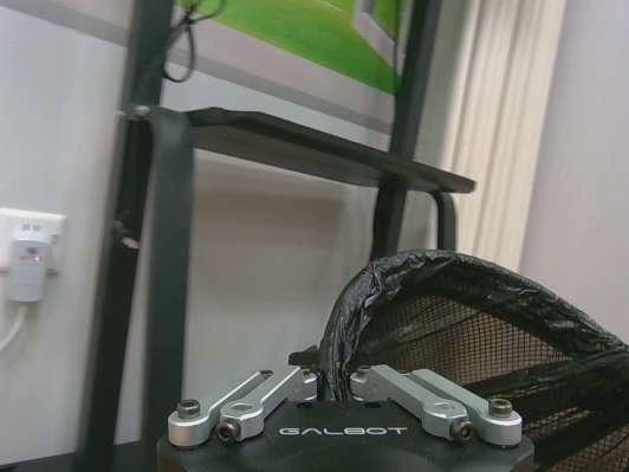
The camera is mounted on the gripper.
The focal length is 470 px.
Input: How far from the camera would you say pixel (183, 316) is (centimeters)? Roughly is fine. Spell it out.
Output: Forty-eight centimetres.
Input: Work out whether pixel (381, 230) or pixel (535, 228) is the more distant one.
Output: Pixel (535, 228).
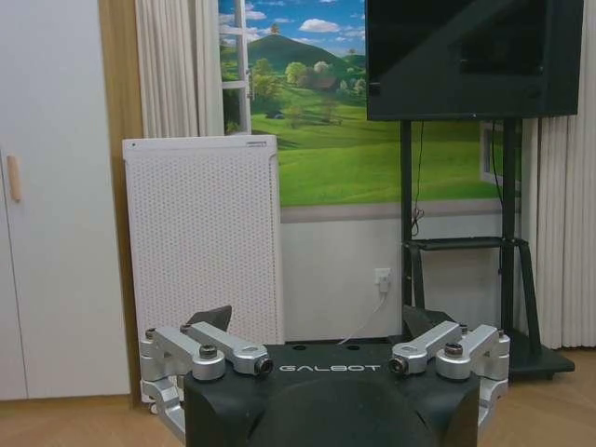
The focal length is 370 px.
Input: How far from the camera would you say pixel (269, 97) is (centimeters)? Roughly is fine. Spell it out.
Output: One hundred eighty-one centimetres.
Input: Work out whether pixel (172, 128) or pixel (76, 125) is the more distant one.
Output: Pixel (172, 128).
